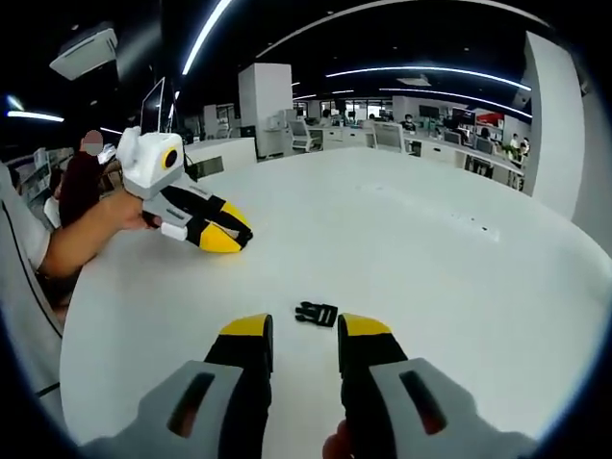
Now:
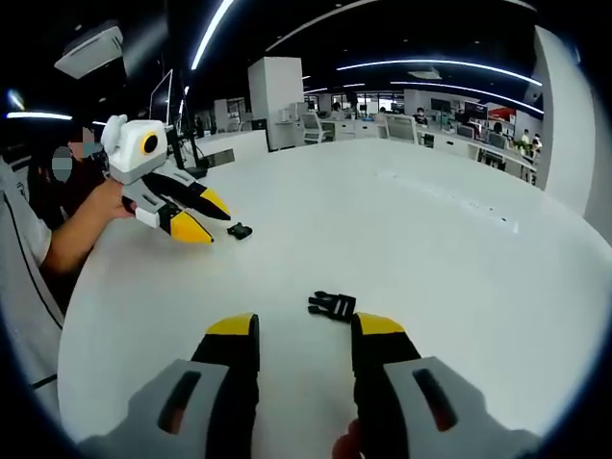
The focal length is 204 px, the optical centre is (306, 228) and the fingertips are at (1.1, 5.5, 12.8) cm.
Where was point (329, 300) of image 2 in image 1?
[314, 309]
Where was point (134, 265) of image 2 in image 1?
[140, 273]
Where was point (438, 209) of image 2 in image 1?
[421, 221]
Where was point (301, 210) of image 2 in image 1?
[290, 222]
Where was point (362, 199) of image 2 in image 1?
[347, 212]
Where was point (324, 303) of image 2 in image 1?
[309, 312]
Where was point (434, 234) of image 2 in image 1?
[416, 246]
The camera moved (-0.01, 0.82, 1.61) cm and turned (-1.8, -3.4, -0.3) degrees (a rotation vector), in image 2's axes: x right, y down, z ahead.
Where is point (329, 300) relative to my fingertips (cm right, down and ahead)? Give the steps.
Match in image 1: (314, 309)
Lens distortion: small
With the camera's turn undone = (314, 309) rotated by (1.8, 3.4, 0.3) degrees = (326, 302)
Parallax in x = 326 - 329 = -3 px, too small to triangulate
Estimated depth ≈ 13.8 cm
Right of the camera ≈ 1.6 cm
Down from the camera ≈ 5.1 cm
Offset = (right, down, depth) - fingertips = (1.6, 5.1, 13.8) - (1.1, 5.5, 12.8) = (0.5, -0.4, 1.0) cm
Between the fingers? maybe
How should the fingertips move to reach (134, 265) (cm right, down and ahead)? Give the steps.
Match in image 1: (140, 273)
Lens distortion: too large to triangulate
Estimated depth ≈ 18.6 cm
Right of the camera ≈ -21.9 cm
Down from the camera ≈ 4.6 cm
Offset = (right, down, depth) - fingertips = (-21.9, 4.6, 18.6) - (1.1, 5.5, 12.8) = (-23.0, -0.9, 5.8) cm
Between the fingers? no
